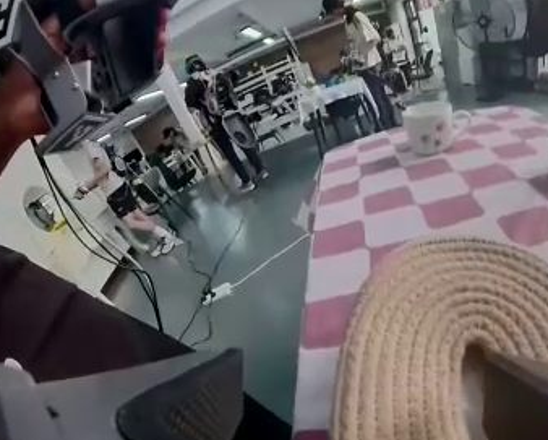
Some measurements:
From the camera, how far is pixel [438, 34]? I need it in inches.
roughly 138.6 inches
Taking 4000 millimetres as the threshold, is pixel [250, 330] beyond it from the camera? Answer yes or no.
no
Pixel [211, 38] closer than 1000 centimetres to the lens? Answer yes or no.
yes
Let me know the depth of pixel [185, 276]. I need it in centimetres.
roughly 261.4 centimetres
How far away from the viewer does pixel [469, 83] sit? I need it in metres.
roughly 3.136 metres
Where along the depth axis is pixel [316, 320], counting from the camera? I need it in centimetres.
roughly 25.7 centimetres
